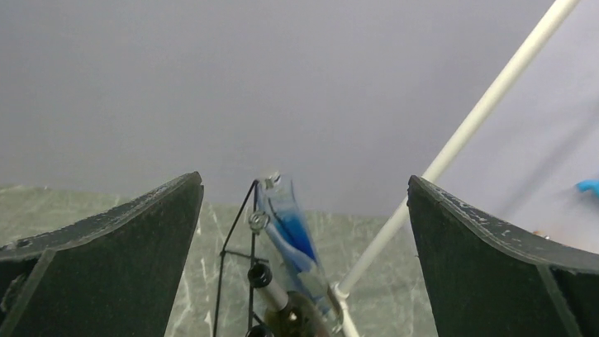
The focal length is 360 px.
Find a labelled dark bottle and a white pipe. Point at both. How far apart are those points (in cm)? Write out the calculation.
Labelled dark bottle: pixel (292, 315), depth ≈ 47.6 cm
White pipe: pixel (563, 6), depth ≈ 46.7 cm
Offset across the image ≈ 54.8 cm
Depth offset = 47.6 - 46.7 = 0.9 cm
Total distance = √(offset across the image² + depth offset²) = √(54.8² + 0.9²) = 54.8 cm
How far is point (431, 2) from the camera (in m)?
0.735
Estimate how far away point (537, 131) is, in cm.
84.5
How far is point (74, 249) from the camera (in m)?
0.073
